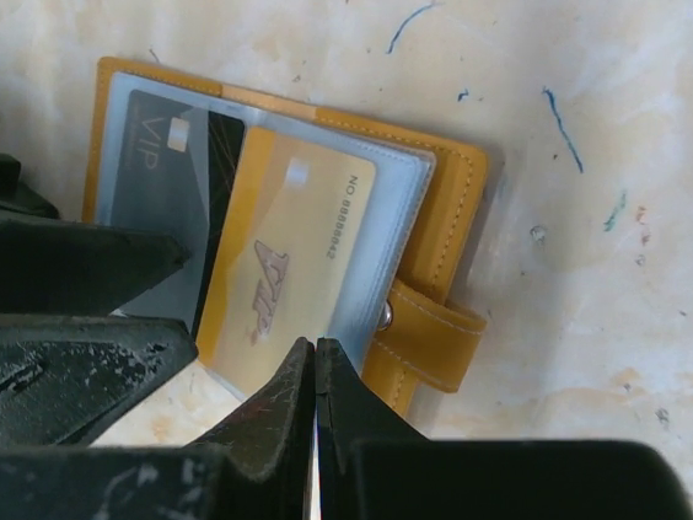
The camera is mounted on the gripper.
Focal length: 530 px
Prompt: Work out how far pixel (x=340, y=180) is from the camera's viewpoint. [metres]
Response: 0.155

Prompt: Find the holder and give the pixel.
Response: (x=451, y=223)

